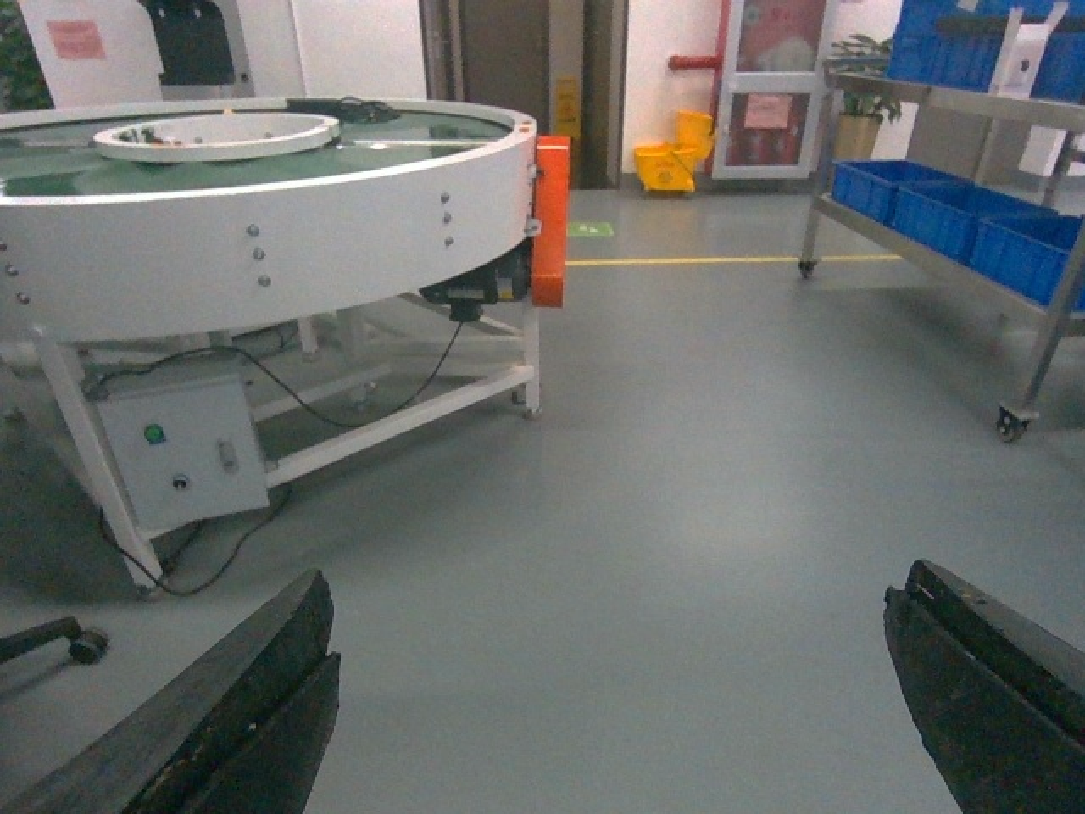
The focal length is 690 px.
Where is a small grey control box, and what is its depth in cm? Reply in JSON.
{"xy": [175, 419], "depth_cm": 132.8}
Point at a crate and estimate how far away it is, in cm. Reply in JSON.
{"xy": [940, 216], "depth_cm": 235.4}
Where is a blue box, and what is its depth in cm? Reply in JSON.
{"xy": [1023, 253], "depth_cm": 201.0}
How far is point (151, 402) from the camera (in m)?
1.293
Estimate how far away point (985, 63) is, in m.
2.244
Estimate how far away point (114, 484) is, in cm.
133.2
